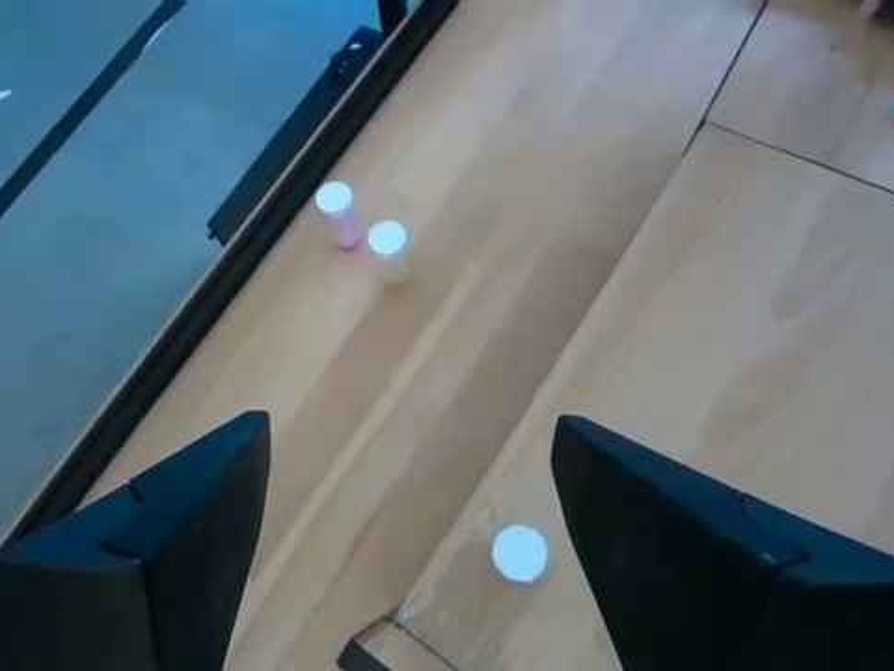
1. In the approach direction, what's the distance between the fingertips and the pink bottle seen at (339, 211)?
Still 0.348 metres.
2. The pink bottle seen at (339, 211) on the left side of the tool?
Yes.
